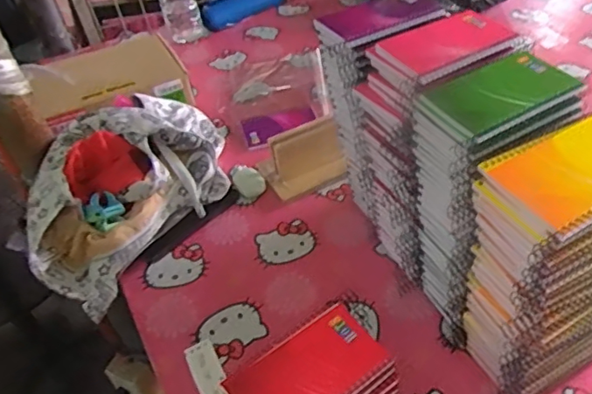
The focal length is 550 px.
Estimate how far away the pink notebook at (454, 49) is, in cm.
58.0
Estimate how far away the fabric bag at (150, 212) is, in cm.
78.6
